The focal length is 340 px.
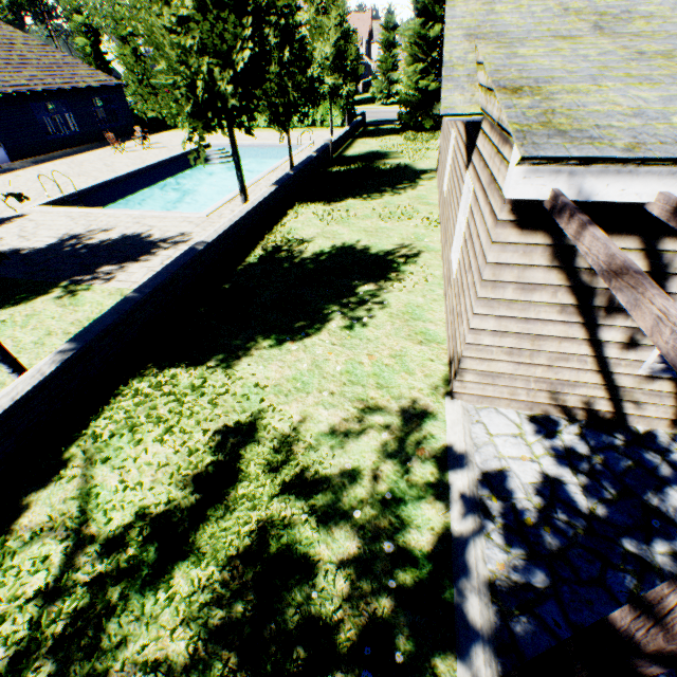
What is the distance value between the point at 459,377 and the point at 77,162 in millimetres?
26349

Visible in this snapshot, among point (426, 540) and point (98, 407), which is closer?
point (426, 540)

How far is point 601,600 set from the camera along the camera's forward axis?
325 centimetres

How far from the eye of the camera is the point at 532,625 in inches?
123

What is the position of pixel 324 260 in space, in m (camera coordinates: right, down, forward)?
(-0.39, -2.10, 9.13)

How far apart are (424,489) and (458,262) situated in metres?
3.73

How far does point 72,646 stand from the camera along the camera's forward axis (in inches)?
122

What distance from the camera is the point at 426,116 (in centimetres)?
2470

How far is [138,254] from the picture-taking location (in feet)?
32.3

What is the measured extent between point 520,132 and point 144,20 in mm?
9803

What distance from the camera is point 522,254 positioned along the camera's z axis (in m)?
3.62

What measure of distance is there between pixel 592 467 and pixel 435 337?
3.03 meters

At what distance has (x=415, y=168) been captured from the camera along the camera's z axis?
1677 centimetres

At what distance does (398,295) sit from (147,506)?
233 inches

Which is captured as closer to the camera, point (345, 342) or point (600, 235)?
point (600, 235)

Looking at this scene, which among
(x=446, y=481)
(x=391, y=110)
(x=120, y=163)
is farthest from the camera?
(x=391, y=110)

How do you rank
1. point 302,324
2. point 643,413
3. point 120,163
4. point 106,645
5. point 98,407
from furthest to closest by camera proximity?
point 120,163
point 302,324
point 98,407
point 643,413
point 106,645

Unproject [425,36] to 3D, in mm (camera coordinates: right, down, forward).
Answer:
(5583, -19321, 21656)

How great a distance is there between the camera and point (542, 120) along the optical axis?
3227 millimetres

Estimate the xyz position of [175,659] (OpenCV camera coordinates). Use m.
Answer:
(-1.46, 2.86, 3.02)

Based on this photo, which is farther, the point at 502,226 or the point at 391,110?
the point at 391,110

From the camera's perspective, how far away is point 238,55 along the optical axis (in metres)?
9.31

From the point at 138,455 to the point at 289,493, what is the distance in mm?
2211
